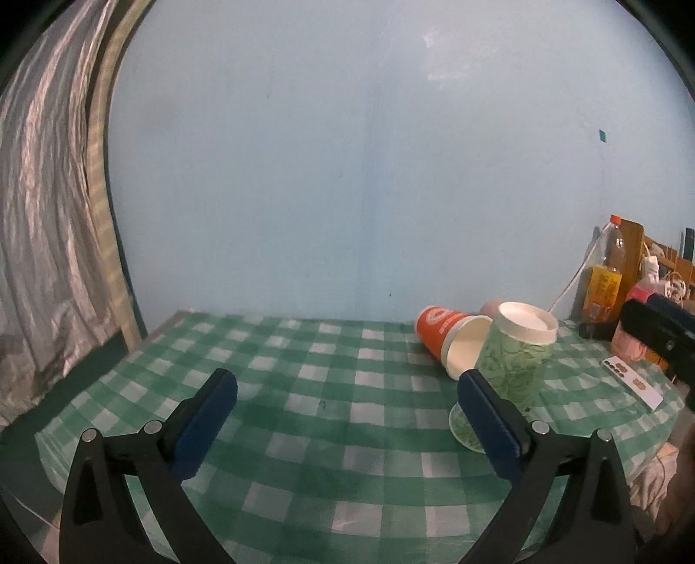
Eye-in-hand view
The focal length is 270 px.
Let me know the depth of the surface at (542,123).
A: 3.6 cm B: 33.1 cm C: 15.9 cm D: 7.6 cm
B: 33.1 cm
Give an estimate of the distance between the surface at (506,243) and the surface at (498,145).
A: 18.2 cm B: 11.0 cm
A: 18.2 cm
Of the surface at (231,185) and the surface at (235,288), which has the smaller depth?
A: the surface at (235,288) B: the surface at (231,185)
B: the surface at (231,185)
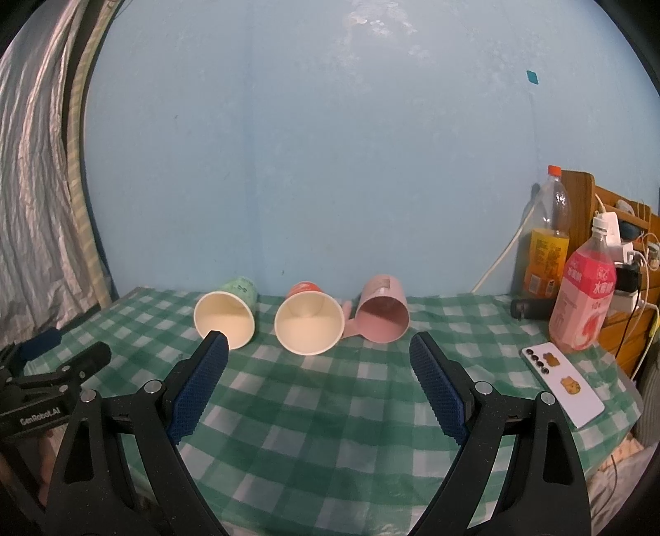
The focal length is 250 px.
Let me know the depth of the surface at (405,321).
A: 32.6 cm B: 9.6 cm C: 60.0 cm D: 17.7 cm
A: 32.6 cm
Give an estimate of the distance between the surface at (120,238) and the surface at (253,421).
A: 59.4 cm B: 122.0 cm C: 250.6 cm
A: 59.4 cm
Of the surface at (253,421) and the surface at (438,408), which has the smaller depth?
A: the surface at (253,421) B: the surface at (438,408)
B: the surface at (438,408)
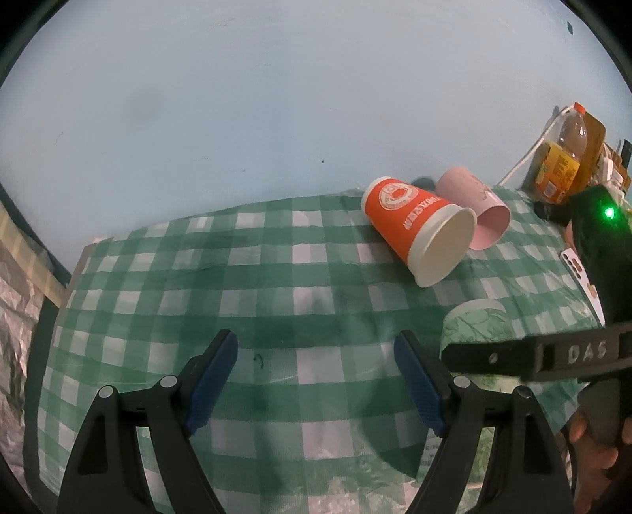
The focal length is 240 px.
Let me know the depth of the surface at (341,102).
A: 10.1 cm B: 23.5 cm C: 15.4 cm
B: 23.5 cm
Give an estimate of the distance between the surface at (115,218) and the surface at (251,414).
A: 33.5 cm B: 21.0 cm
A: 33.5 cm
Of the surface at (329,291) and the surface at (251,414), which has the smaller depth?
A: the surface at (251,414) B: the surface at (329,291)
A: the surface at (251,414)
